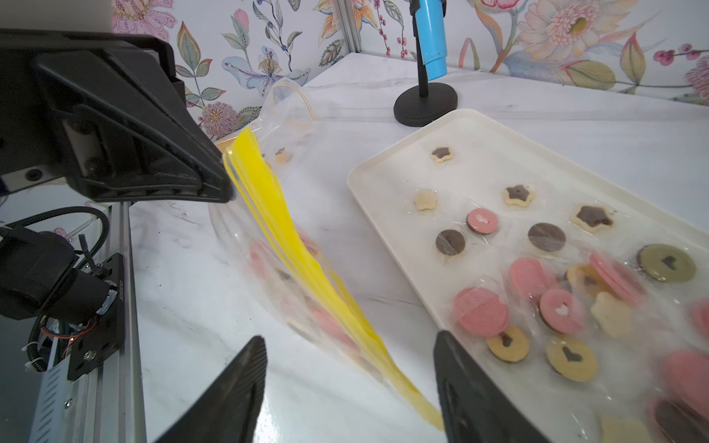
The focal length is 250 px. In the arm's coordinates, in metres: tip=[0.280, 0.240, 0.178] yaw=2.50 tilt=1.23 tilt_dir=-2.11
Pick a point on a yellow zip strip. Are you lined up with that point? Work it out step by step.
Yellow zip strip: at (276, 230)
Going straight down, the gripper lands at: (399, 412)
Gap right in the picture ~ -0.020 m
Gap up in the picture ~ 0.033 m
Picture right, in the arm's axes = (cos(yaw), sin(yaw)) = (cos(2.50), sin(2.50)) = (-0.801, 0.598)
Picture up, in the arm's axes = (-sin(yaw), cos(yaw)) = (-0.598, -0.801)
Move = gap right * picture right + gap up * picture up = -0.020 * (-0.801, 0.598) + 0.033 * (-0.598, -0.801) = (-0.004, -0.038) m
Target = tip + move = (0.280, 0.240) + (-0.004, -0.038) = (0.276, 0.202) m
Distance to move = sqrt((-0.004)**2 + (-0.038)**2) = 0.038 m
Lined up (within 0.02 m)? 0.038 >= 0.02, so no
